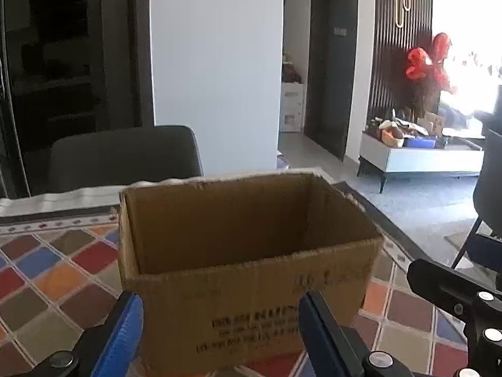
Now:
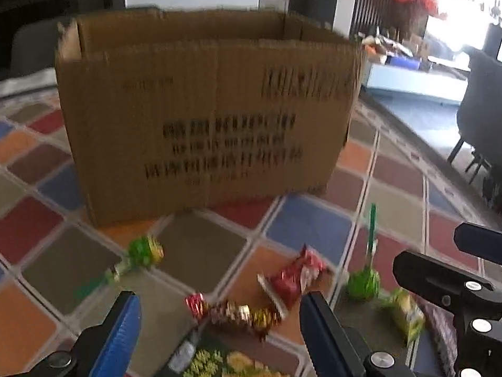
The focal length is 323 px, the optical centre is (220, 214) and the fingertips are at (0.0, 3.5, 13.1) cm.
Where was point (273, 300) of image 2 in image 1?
out of view
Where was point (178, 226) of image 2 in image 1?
out of view
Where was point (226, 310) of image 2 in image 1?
out of view
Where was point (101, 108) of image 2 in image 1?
[163, 314]
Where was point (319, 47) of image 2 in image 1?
[343, 248]
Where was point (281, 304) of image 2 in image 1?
out of view
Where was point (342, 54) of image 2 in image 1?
[363, 249]
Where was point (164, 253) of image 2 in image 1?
out of view
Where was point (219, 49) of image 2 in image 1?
[259, 266]
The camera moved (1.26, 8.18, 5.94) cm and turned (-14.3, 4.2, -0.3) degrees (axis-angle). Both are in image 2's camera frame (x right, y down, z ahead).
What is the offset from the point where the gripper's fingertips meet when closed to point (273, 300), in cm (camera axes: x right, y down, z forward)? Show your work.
Match in image 1: out of view, so can't triangulate
Estimated depth ≈ 21.1 cm
Right of the camera ≈ 3.6 cm
Down from the camera ≈ 5.7 cm
Offset = (right, down, depth) − fingertips = (3.6, 5.7, 21.1) − (0.0, 3.5, 13.1) = (3.6, 2.2, 8.0) cm
Between the fingers? no
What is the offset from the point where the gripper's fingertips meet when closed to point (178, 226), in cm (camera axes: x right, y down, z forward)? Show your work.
Match in image 1: out of view, so can't triangulate
Estimated depth ≈ 27.3 cm
Right of the camera = (x − centre x) × depth ÷ focal length = (178 − 220) × 27.3 ÷ 323 = -3.5 cm
Down from the camera = (y − centre y) × depth ÷ focal length = (226 − 214) × 27.3 ÷ 323 = 1.0 cm
Offset = (right, down, depth) − fingertips = (-3.5, 1.0, 27.3) − (0.0, 3.5, 13.1) = (-3.5, -2.5, 14.2) cm
Between the fingers? no
